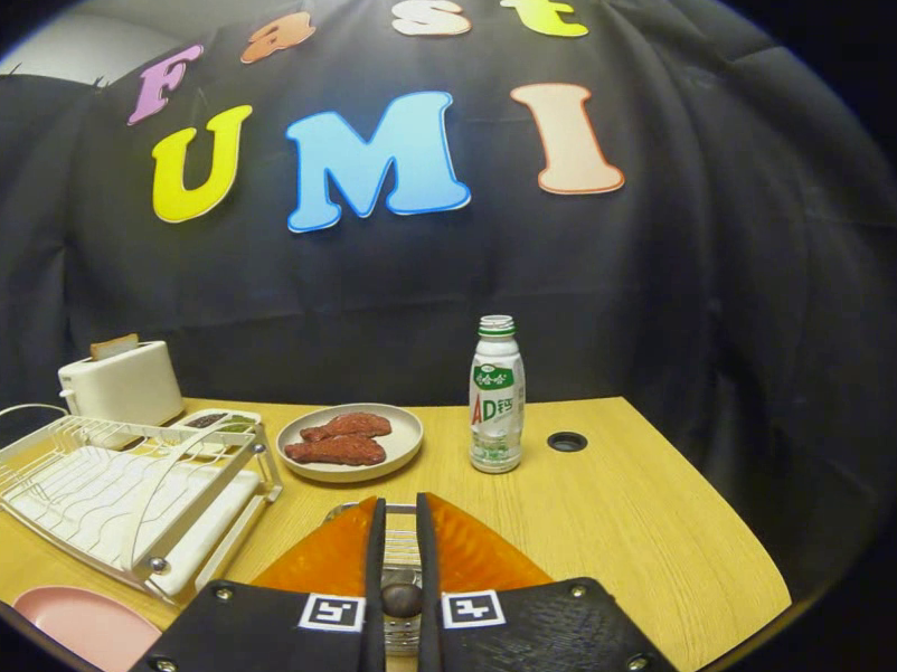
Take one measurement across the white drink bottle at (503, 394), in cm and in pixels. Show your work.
Physical span: about 5.7 cm
Edges: (469, 394), (525, 394)
Apparent span = 525 - 469 = 56 px
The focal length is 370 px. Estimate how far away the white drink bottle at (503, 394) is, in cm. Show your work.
Distance = focal length * physical span / apparent span = 370 * 5.7 / 56 = 37.7 cm
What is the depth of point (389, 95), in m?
0.524
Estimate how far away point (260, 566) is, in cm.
24.3
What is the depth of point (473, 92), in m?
0.499
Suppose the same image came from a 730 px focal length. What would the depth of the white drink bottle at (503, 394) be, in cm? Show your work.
Distance = focal length * physical span / apparent span = 730 * 5.7 / 56 = 74.3 cm
